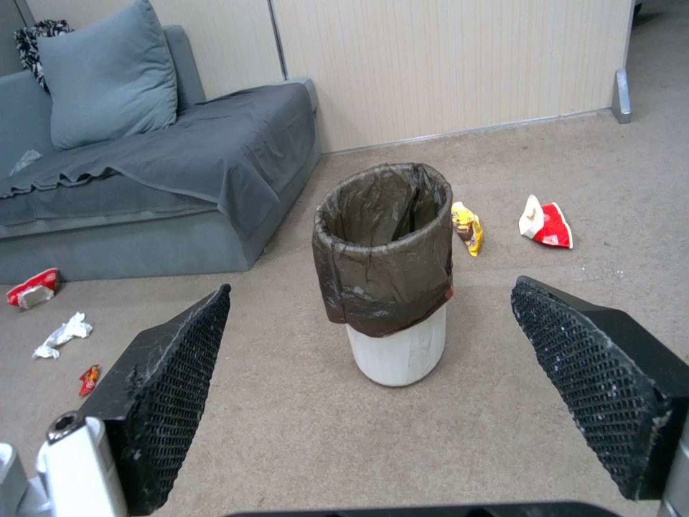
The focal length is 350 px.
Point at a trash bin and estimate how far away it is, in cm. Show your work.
Position in the image: (388, 273)
Edges: (317, 274), (451, 274)
Apparent size = 451 − 317 = 134 px
Physical size ≈ 22.7 cm
Distance = focal length × physical size / apparent size = 350 × 22.7 / 134 = 59.3 cm
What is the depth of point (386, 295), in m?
0.570
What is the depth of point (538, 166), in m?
1.167
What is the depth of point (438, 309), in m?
0.636
